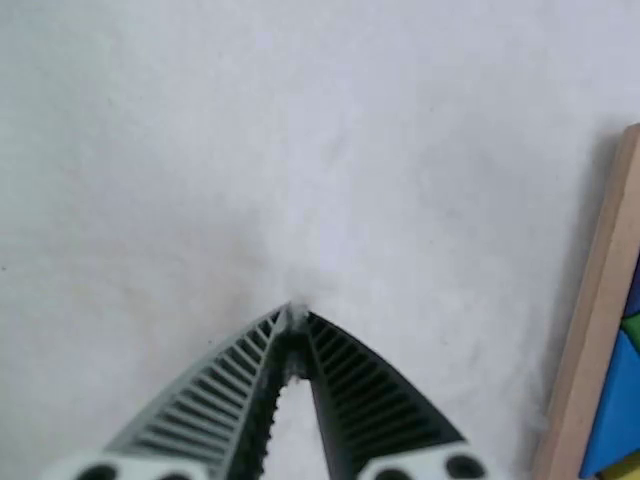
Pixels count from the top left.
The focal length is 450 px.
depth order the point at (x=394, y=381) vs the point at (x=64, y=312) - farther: point at (x=64, y=312)
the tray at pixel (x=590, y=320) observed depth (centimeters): 13.8
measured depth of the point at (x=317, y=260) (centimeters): 14.5
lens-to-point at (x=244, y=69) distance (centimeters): 14.4
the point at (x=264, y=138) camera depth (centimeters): 14.5
